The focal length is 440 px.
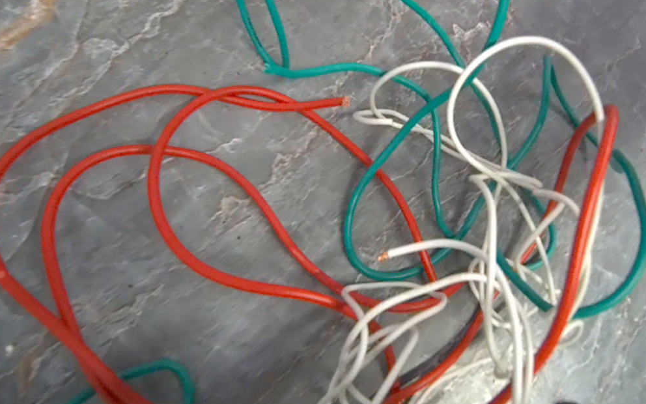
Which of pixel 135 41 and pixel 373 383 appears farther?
pixel 135 41

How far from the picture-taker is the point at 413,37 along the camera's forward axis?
0.631ft

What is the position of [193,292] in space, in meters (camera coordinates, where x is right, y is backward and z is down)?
(-0.040, -0.157, 0.027)

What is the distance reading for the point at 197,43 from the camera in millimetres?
179

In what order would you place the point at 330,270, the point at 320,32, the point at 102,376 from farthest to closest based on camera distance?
the point at 320,32
the point at 330,270
the point at 102,376

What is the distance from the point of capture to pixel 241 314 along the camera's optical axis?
156mm

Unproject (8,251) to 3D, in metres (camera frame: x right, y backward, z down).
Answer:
(-0.092, -0.155, 0.013)

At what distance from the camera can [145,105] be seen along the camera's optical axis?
0.17 metres

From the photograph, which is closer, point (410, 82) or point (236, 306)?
point (236, 306)

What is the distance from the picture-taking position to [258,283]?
154 millimetres

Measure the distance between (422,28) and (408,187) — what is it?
72 mm

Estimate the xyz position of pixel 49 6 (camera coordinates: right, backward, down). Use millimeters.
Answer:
(-94, -175, -65)

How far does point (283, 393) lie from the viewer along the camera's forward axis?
152 millimetres

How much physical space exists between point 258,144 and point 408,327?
0.08 m

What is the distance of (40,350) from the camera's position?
14.9 cm

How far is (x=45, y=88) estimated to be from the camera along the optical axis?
0.17 m

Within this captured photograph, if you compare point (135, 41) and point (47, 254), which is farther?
point (135, 41)

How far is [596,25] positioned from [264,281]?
0.679ft

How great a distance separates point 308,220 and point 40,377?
0.287ft

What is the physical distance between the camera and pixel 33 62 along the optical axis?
17.0 centimetres

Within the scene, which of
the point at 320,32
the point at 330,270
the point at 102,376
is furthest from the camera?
the point at 320,32

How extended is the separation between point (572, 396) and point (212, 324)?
5.40 inches
